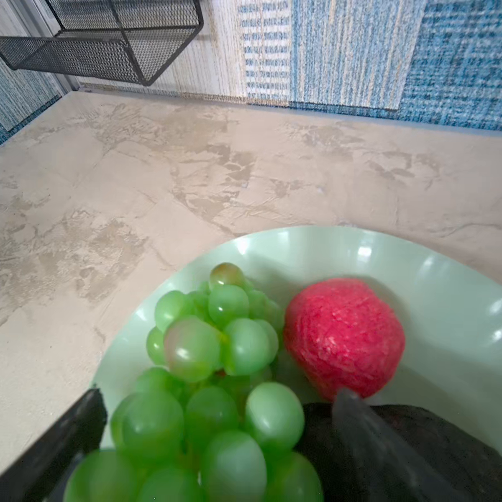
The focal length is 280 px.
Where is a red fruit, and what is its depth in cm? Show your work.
Location: (344, 331)
Edge pixels: (302, 368), (387, 305)
Apparent size = √((387 - 302)² + (368 - 305)²) = 106 px
Physical size ≈ 5.2 cm
Distance = focal length × physical size / apparent size = 280 × 5.2 / 106 = 13.7 cm
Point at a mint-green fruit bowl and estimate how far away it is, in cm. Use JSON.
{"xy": [492, 368], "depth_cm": 13.0}
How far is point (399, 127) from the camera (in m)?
0.30
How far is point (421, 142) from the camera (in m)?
0.28
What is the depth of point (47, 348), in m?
0.24
